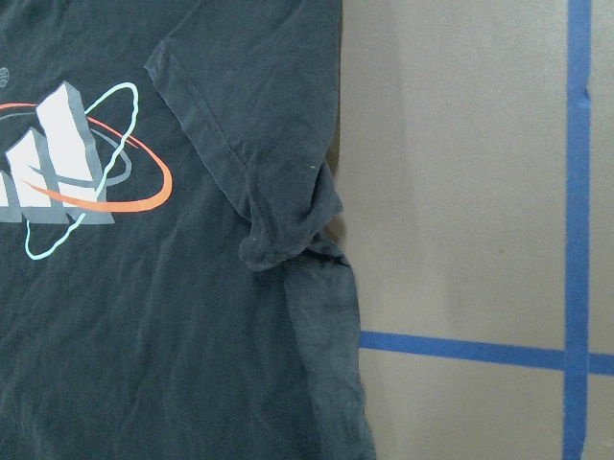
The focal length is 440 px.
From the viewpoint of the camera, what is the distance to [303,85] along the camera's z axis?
0.823 ft

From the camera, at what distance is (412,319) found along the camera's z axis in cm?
24.3

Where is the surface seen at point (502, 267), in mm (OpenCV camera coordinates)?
(99, 20, 227)

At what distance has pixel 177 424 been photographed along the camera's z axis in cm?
29.1

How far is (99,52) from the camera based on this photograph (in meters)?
0.34

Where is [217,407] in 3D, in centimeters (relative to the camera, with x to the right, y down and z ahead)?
(-5.7, 11.3, 28.0)

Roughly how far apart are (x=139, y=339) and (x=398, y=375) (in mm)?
177

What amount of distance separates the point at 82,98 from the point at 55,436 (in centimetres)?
25.3

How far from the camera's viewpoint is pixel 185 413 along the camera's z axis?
0.945ft

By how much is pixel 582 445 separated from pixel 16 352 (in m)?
0.37

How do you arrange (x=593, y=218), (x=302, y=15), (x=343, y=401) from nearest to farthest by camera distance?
(x=593, y=218) → (x=343, y=401) → (x=302, y=15)

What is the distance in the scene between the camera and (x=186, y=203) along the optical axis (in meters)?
0.30

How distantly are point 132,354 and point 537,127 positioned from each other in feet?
0.94

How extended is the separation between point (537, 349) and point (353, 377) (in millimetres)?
96

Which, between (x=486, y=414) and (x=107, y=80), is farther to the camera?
(x=107, y=80)

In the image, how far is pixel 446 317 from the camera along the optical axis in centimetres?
23.6

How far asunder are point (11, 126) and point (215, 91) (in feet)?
0.68

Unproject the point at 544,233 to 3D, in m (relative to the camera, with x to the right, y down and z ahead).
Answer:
(0.117, 0.002, 0.220)

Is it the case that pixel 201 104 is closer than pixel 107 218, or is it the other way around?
pixel 201 104

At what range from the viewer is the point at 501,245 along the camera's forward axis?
0.23 metres

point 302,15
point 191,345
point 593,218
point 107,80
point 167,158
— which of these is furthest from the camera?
point 107,80

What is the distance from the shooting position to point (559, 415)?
0.21 m
